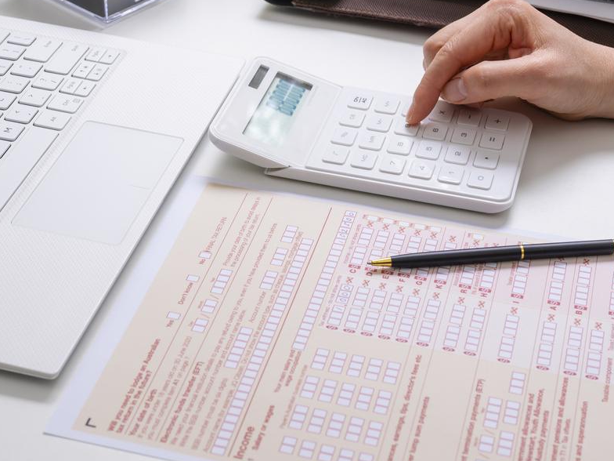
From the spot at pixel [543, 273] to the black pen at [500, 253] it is 1.0 inches.
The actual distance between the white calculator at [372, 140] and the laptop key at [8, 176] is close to 8.6 inches.
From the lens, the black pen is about 32.5 inches away.
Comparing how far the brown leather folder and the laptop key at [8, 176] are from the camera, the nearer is the laptop key.
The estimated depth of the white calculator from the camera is 35.1 inches.
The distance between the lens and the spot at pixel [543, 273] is 32.3 inches.
